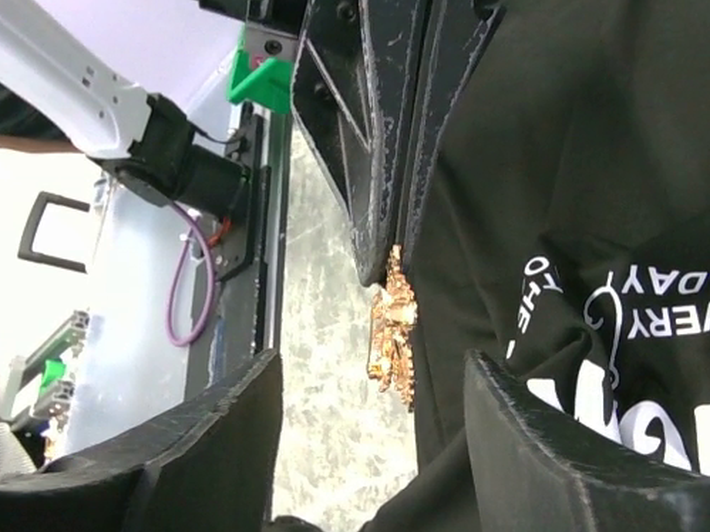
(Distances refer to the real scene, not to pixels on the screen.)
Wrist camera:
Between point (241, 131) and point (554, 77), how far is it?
around 40.2 centimeters
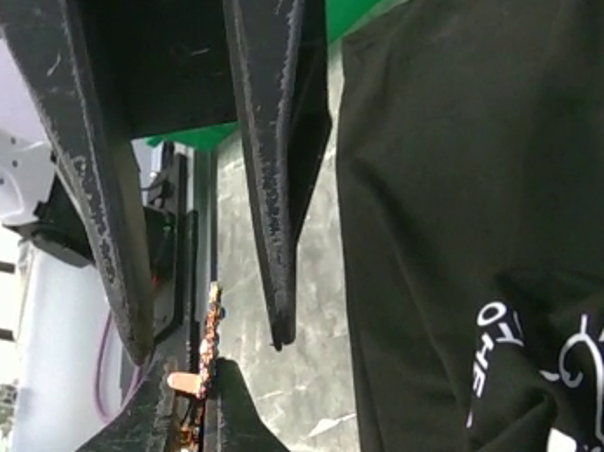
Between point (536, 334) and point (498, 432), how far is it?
around 4.2 centimeters
